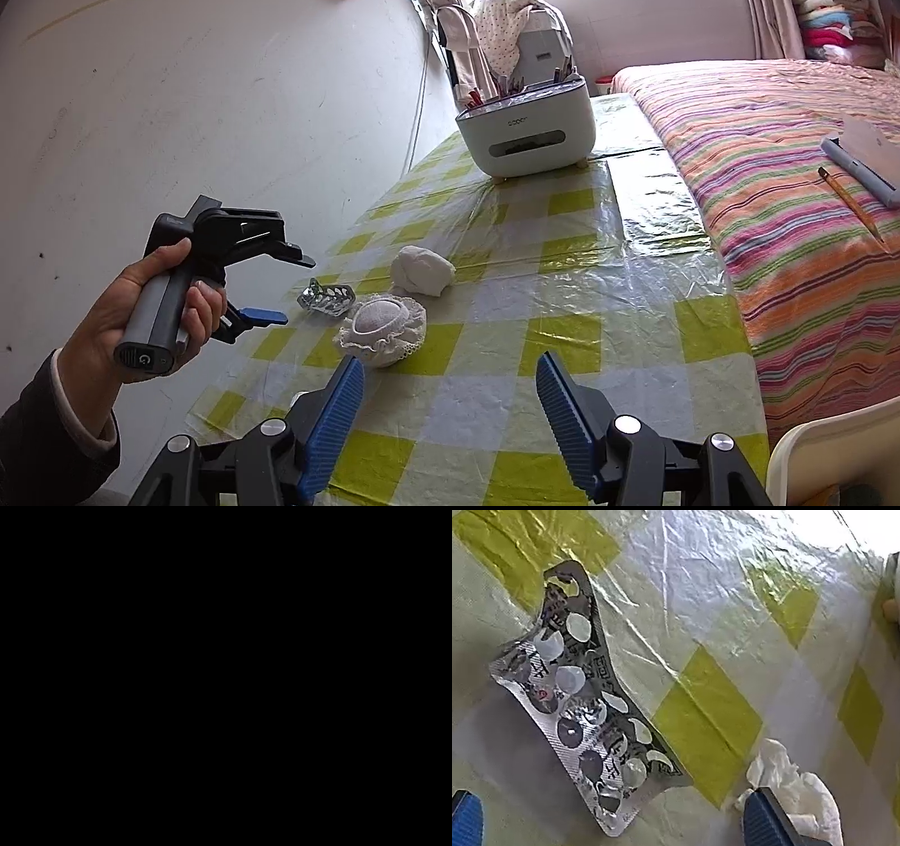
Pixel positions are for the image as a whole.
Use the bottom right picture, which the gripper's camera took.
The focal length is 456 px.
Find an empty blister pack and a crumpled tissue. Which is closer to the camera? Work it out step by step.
Empty blister pack: at (587, 705), depth ≈ 16.8 cm
Crumpled tissue: at (794, 786), depth ≈ 20.2 cm
Compare the depths: 16.8 < 20.2
Answer: empty blister pack
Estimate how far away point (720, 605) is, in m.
0.22
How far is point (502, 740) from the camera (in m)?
0.15
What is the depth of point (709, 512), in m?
0.23
